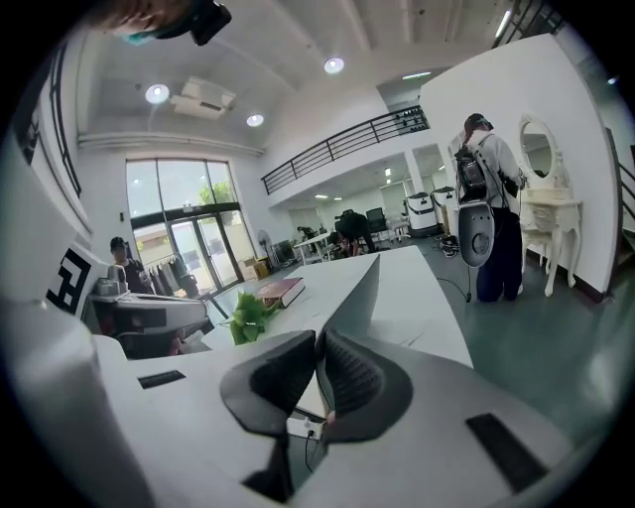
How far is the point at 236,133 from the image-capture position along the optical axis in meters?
4.224

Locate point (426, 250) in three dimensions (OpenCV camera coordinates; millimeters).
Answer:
(1942, -81, 2478)

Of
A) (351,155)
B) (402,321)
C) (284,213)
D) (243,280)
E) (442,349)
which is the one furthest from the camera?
(284,213)

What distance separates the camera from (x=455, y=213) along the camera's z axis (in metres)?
2.219

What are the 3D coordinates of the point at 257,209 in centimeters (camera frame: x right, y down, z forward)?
(-234.2, -162.9, 504.7)

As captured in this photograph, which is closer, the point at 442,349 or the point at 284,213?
the point at 442,349

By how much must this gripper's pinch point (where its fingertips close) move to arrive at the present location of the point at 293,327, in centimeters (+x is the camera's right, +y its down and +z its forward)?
(-6.8, 13.6, 25.4)

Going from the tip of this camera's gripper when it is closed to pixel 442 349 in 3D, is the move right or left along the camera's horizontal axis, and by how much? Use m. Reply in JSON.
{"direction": "right", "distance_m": 0.191}

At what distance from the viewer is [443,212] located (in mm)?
2756

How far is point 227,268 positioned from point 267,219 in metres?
2.276

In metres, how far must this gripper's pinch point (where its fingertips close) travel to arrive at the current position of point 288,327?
0.307

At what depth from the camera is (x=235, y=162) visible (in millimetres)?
4405

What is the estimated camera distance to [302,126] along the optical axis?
426.3 cm

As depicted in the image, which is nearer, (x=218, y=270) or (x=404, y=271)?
(x=404, y=271)

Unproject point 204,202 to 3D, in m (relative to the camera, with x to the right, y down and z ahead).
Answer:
(-3.596, -1.594, 3.767)

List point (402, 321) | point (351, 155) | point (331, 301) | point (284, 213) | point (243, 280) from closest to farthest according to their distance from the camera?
point (402, 321)
point (331, 301)
point (351, 155)
point (243, 280)
point (284, 213)

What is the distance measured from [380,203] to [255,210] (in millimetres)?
6159

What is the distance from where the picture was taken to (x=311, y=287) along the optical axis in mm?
597

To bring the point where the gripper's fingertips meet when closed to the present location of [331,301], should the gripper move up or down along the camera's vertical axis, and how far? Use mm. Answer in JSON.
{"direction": "down", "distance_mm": 87}

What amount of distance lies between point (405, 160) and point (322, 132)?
2.844 meters

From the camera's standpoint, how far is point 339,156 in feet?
13.813

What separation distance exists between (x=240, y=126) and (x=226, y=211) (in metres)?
3.452

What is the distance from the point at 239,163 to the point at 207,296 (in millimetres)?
5346

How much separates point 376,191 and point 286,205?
4734 mm

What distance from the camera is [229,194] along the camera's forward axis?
4517mm

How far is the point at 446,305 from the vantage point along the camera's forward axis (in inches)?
9.90

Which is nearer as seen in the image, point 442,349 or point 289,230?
point 442,349
